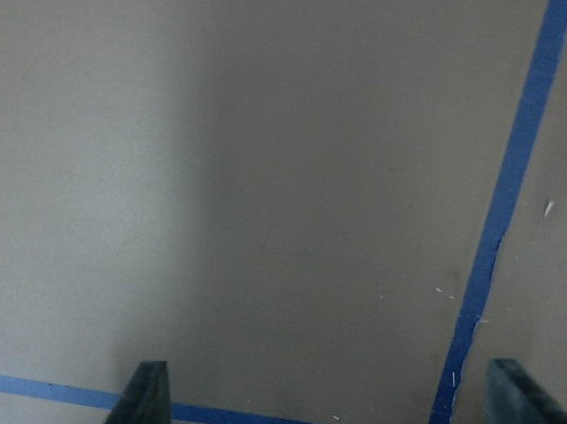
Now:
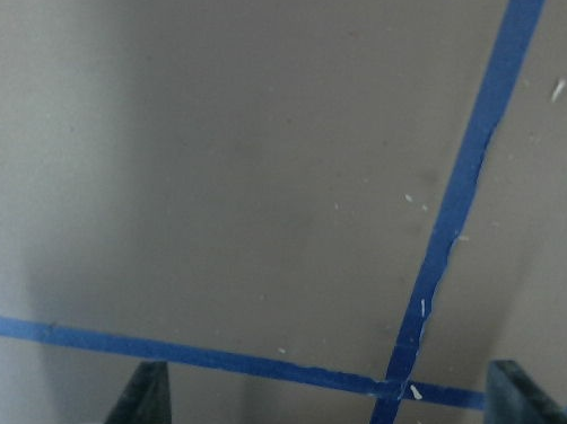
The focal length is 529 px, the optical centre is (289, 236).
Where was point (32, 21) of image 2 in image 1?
[154, 165]
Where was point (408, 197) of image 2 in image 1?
[438, 289]
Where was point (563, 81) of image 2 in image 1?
[552, 201]
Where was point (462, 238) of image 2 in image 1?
[482, 321]
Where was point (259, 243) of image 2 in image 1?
[319, 327]
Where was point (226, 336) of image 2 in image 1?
[289, 406]
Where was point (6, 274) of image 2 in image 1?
[110, 355]
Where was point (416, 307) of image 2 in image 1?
[448, 378]
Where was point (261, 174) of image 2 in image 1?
[322, 273]
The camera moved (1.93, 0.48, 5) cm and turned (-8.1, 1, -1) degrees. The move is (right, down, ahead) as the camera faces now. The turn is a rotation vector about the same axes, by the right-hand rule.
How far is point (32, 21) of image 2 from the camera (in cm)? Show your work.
Match in image 1: (154, 165)
Lens distortion: small
Without the rotation = (154, 165) rotated by (8.1, -1, 1) degrees = (142, 84)
Shift in x = 142 - 32 = 110 px
Pixels from centre = 142 - 289 = -147 px
Depth = (focal length * move right - pixels from centre * move ahead) / shift = (529 * 1.93 - (-147) * 5) / 110 = (1020.97 - (-735)) / 110 = 1755.97 / 110 = 16.0 cm
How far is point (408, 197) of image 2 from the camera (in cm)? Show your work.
Match in image 1: (438, 289)
Lens distortion: small
Without the rotation = (438, 289) rotated by (8.1, -1, 1) degrees = (427, 216)
Shift in x = 427 - 408 = 19 px
Pixels from centre = 427 - 289 = 138 px
Depth = (focal length * move right - pixels from centre * move ahead) / shift = (529 * 1.93 - 138 * 5) / 19 = (1020.97 - 690) / 19 = 330.97 / 19 = 17.4 cm
